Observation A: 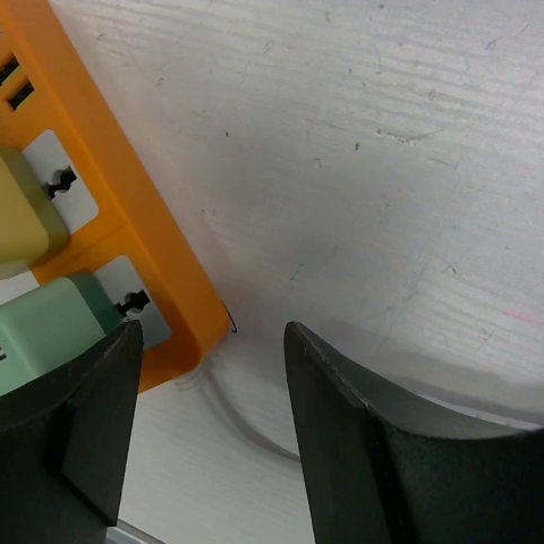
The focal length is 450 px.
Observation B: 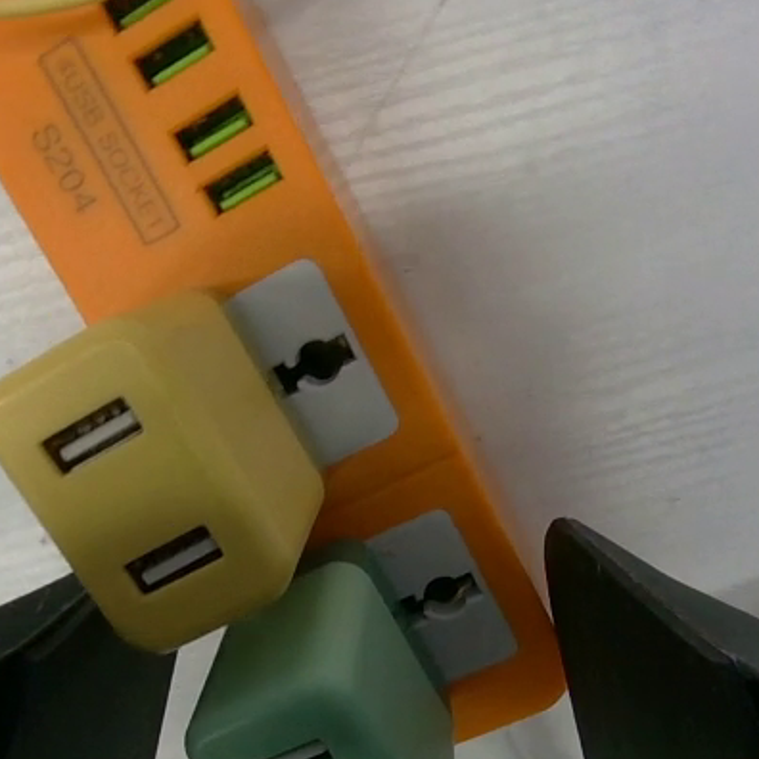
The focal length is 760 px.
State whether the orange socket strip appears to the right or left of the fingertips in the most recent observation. left
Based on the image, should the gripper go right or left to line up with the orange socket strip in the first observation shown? left
